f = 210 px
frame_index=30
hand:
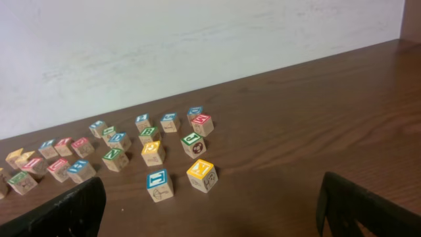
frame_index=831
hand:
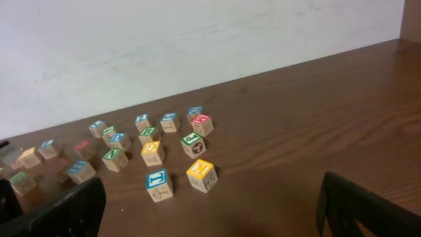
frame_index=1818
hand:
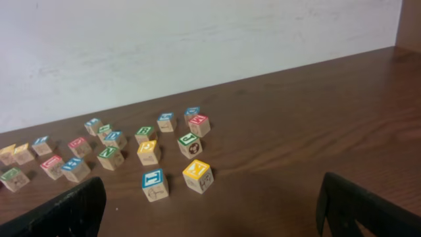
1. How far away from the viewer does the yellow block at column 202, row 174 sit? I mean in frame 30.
11.5 inches
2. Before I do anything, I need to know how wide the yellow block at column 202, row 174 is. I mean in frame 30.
1.6 inches
